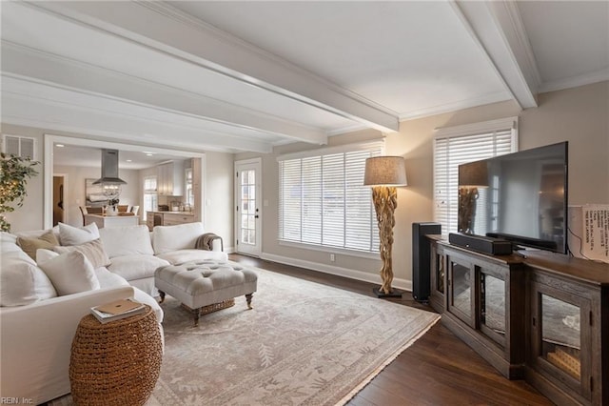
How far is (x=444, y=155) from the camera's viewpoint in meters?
3.71

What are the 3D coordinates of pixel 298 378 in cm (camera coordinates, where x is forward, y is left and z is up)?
(202, 4, -122)

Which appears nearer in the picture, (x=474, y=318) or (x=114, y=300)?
(x=114, y=300)

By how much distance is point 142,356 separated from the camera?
1.71 m

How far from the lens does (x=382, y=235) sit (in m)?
3.87

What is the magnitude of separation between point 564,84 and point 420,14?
83.4 inches

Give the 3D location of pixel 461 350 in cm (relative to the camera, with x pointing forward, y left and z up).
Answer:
(243, -132, -124)

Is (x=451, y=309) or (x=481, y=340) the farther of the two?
(x=451, y=309)

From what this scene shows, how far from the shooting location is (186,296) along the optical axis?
2801 mm

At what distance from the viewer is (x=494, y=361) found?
7.14ft

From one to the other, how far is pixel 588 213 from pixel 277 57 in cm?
259

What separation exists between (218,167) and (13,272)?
5071 millimetres

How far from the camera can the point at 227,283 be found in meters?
2.97

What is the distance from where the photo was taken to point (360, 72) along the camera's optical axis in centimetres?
276

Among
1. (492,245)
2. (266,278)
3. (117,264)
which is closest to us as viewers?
(492,245)

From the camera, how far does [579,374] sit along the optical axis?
1.67m

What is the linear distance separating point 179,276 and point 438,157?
339 cm

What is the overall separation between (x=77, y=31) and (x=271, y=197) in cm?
426

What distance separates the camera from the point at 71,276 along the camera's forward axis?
6.62ft

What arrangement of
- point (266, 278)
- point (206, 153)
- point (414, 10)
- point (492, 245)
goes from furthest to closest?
point (206, 153) → point (266, 278) → point (492, 245) → point (414, 10)

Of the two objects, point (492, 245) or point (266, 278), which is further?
point (266, 278)

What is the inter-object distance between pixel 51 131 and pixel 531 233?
19.7ft

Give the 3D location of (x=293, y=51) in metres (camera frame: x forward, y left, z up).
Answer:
(2.38, 0.09, 1.24)
